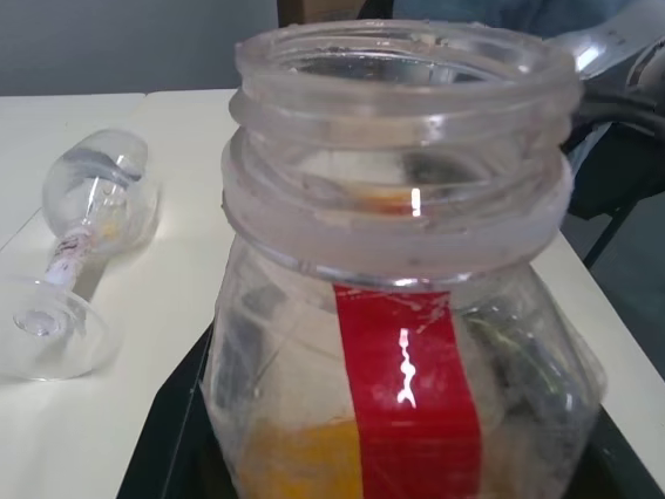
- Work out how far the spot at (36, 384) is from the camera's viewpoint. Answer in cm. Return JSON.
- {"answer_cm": 23.6}
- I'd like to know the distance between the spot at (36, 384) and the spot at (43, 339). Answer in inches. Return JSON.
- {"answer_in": 1.1}
